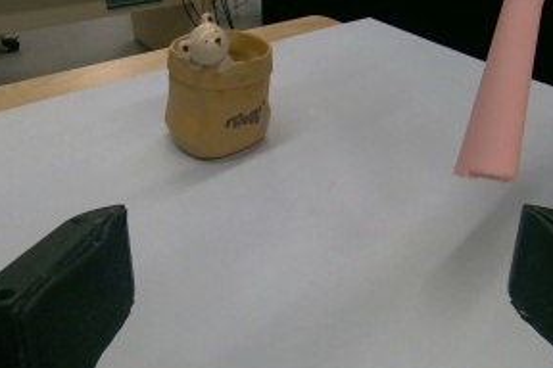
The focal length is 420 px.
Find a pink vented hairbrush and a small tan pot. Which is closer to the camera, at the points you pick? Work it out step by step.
Pink vented hairbrush: pixel (494, 137), depth ≈ 20.4 cm
Small tan pot: pixel (219, 110), depth ≈ 30.2 cm
Depths: 20.4 < 30.2
Closer: pink vented hairbrush
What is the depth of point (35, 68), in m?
1.747
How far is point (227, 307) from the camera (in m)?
0.227
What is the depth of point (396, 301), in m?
0.238
